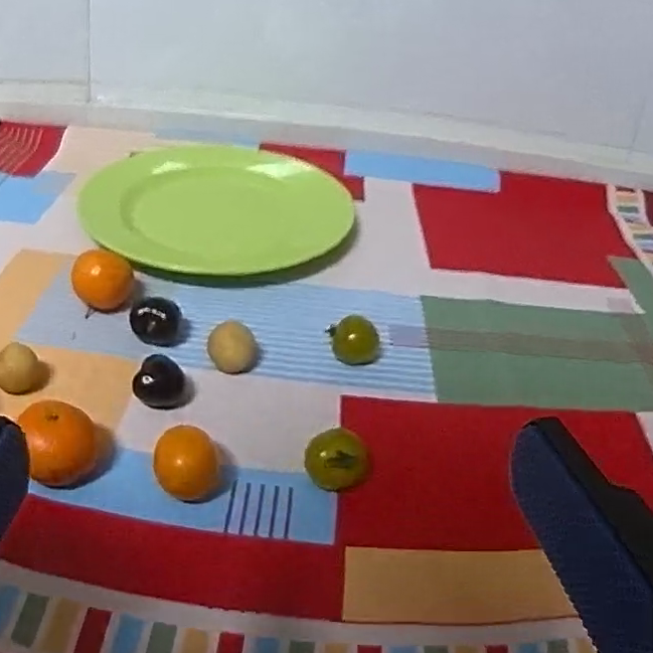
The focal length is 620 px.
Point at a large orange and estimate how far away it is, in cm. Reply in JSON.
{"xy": [61, 439], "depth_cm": 25.3}
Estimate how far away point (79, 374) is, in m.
0.330
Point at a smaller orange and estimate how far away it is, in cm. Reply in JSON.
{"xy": [185, 453], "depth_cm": 25.6}
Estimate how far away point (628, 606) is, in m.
0.064
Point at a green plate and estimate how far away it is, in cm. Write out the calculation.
Location: (229, 212)
Edge pixels: (78, 210), (353, 210)
Size in pixels = 353 - 78 = 275 px
Real size ~ 21.5 cm
Distance from the camera = focal length * real size / size in pixels = 620 * 21.5 / 275 = 48.5 cm
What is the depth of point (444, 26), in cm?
55.5
